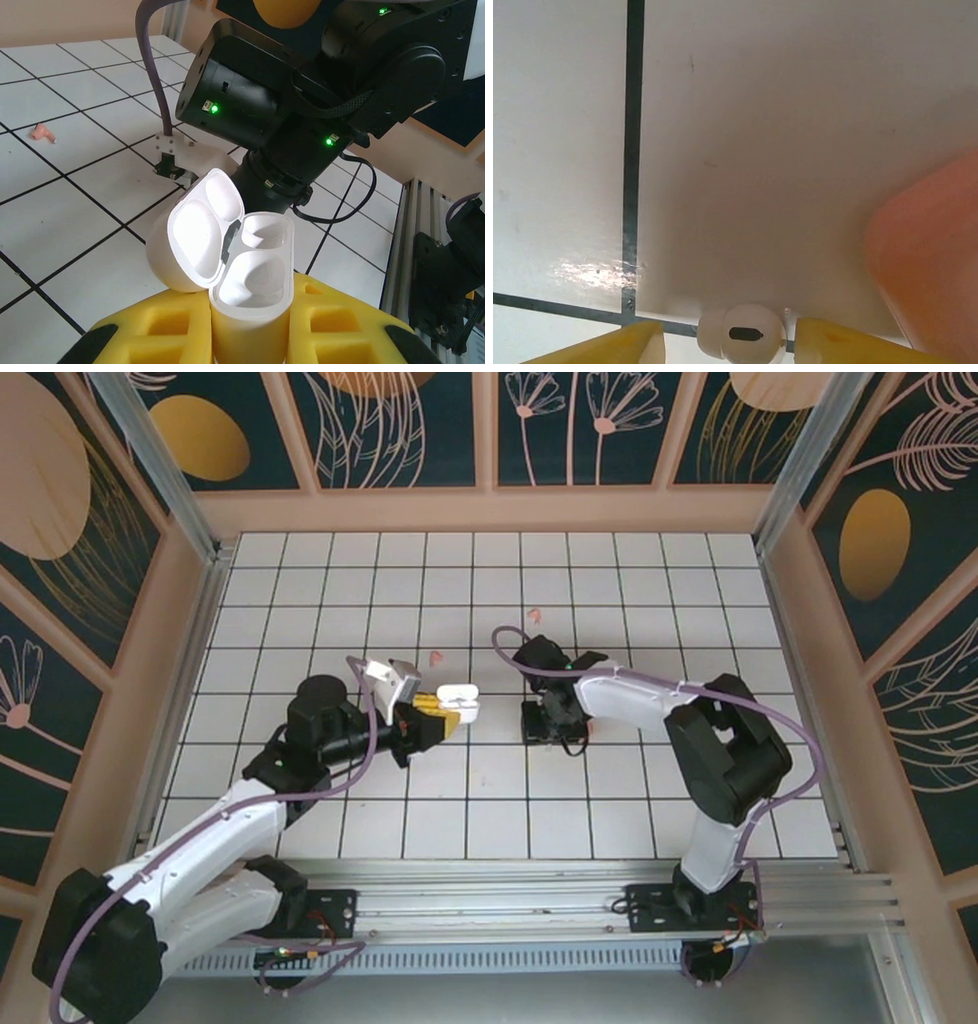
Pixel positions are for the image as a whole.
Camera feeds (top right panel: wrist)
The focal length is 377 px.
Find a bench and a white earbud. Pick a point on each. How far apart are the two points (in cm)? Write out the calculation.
Bench: at (797, 110), depth ~ 8.4 cm
White earbud: at (741, 332), depth ~ 9.3 cm
Offset across the image ~ 5.4 cm
Depth offset = 9.3 - 8.4 = 0.9 cm
Total distance = sqrt(offset across the image**2 + depth offset**2) = sqrt(5.4**2 + 0.9**2) = 5.5 cm
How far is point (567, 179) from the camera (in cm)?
9.6
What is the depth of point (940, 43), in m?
0.077
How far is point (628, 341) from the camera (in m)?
0.079
